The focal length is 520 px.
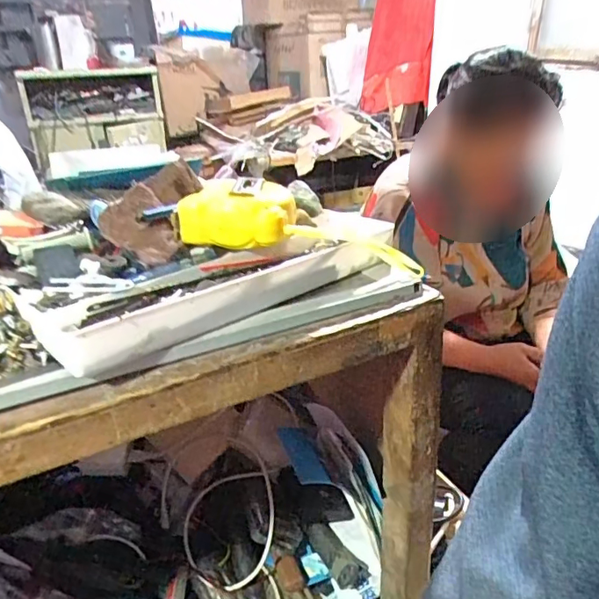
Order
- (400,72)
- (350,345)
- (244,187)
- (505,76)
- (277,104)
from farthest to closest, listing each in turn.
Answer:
(277,104)
(400,72)
(505,76)
(244,187)
(350,345)

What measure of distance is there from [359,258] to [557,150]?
99.6 centimetres

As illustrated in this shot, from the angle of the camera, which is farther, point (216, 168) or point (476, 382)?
point (216, 168)

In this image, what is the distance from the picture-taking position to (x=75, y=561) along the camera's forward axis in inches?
22.51

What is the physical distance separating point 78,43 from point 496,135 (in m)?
2.094

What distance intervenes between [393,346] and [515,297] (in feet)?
2.594

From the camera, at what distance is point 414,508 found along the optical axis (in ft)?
1.501

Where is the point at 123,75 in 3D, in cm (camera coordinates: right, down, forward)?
(-84.0, -107.0, 249.5)

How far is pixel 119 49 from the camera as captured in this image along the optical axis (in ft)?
8.091

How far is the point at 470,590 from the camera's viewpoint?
249 millimetres

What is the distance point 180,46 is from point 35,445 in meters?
2.728

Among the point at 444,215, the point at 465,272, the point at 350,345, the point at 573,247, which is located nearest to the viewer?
the point at 350,345

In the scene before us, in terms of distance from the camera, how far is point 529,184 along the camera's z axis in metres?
1.235

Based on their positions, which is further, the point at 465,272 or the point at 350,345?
the point at 465,272

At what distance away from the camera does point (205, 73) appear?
8.745ft

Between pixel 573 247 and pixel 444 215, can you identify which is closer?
pixel 444 215

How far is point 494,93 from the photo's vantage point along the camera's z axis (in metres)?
0.956

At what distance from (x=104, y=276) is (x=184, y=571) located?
1.262ft

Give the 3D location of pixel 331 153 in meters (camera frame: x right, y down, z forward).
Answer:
(0.129, -0.588, 2.103)

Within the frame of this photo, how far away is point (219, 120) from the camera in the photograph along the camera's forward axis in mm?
2511

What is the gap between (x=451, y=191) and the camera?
117.8 cm

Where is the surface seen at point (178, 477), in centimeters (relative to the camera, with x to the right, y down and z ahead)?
(-14.8, 21.8, 64.2)

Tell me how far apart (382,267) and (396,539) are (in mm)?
263
